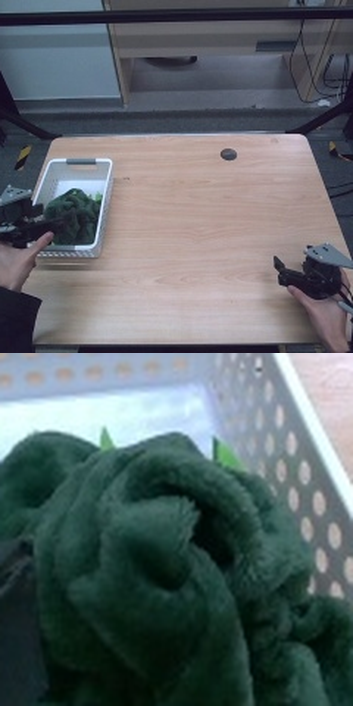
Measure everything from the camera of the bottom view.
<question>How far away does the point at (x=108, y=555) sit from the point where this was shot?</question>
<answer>Around 6.2 inches</answer>
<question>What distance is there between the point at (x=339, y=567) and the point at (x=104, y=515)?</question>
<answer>Around 3.7 inches</answer>
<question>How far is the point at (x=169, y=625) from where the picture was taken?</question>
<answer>Around 6.3 inches</answer>
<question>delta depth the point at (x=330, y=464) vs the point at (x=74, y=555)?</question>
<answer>Around 2.1 inches</answer>
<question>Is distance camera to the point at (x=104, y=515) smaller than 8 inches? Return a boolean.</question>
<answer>True</answer>
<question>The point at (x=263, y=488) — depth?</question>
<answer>Around 7.9 inches</answer>
